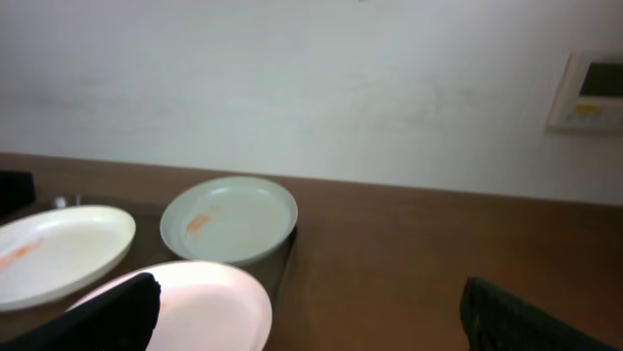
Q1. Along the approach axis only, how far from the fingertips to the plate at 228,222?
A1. Still 12.9 inches.

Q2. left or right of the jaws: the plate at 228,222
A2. The answer is left.

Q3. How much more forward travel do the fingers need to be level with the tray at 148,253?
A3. Around 10.1 inches to go.

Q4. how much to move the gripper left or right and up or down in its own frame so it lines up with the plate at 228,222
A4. Go 4.8 inches left and 7.5 inches down.

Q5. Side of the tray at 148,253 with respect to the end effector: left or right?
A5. For the tray at 148,253, it's left.

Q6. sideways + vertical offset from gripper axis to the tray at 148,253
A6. It's 8.3 inches left and 7.6 inches down.

